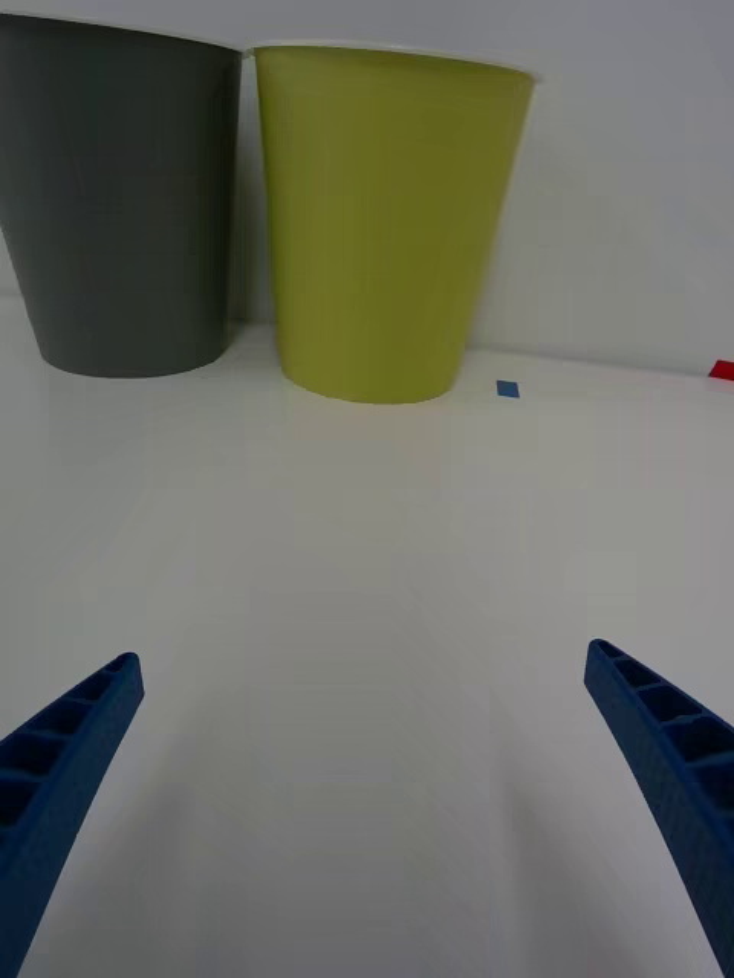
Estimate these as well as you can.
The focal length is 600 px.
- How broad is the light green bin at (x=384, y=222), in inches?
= 6.7
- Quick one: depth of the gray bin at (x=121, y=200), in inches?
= 15.8
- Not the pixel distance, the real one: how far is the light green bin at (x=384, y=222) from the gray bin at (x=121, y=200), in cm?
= 17.8
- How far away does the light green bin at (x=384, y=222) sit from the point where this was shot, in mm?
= 398
